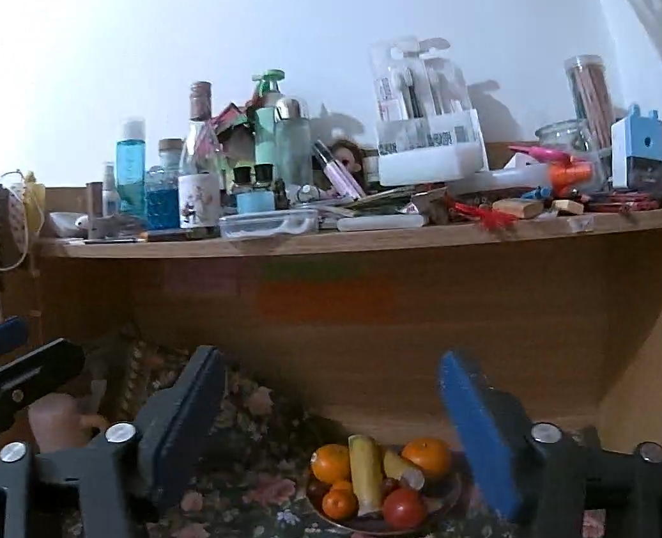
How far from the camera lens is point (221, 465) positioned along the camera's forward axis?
50.6 centimetres

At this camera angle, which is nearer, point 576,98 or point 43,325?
point 576,98

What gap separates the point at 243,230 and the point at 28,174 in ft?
1.272

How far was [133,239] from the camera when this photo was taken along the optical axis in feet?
1.269

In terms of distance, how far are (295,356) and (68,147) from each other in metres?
0.638

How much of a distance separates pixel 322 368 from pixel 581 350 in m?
0.384

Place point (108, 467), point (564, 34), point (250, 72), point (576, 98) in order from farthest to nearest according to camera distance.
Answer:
point (250, 72) → point (564, 34) → point (576, 98) → point (108, 467)

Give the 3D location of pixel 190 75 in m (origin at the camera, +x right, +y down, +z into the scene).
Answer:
(-0.234, -0.321, 0.571)

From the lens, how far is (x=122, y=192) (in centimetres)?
48.6

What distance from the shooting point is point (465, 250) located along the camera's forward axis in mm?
499

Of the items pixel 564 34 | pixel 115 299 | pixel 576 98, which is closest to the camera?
pixel 576 98

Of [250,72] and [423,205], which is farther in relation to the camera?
[250,72]

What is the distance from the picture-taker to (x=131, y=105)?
0.611 metres

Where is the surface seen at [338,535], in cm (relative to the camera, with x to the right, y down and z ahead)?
(0.9, 30.5, 37.8)

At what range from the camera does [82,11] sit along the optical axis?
2.016 ft

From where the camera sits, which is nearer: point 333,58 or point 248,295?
point 333,58

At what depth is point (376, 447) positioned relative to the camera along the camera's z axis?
45.4 cm

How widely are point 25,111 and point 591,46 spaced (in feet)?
3.847

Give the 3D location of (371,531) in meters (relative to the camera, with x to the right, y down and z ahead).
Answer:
(0.044, 0.285, 0.358)

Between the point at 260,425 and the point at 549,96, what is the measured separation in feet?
2.005

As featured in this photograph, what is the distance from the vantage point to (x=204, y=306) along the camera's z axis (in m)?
0.620

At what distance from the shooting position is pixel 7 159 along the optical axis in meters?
0.745

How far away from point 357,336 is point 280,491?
244mm
